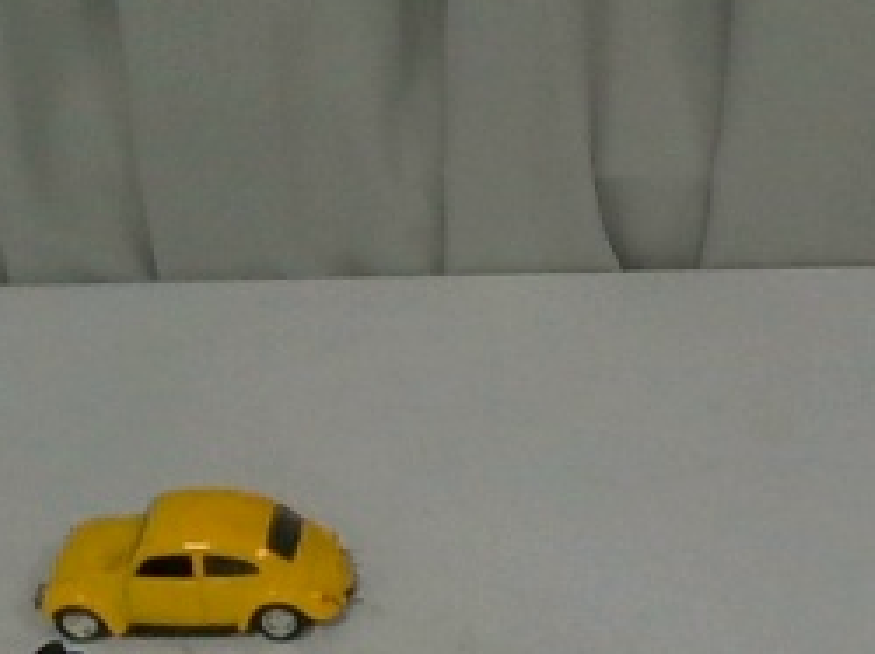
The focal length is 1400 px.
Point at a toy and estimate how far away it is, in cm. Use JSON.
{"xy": [215, 561], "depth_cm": 45.4}
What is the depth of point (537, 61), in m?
0.60
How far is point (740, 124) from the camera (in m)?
0.63
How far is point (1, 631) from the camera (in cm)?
48.4
